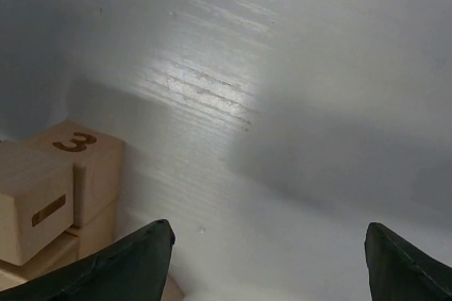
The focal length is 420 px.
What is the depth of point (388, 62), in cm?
14.9
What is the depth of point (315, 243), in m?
0.189
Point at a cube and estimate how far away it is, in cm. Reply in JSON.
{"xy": [7, 193], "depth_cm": 13.4}
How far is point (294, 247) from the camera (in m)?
0.192
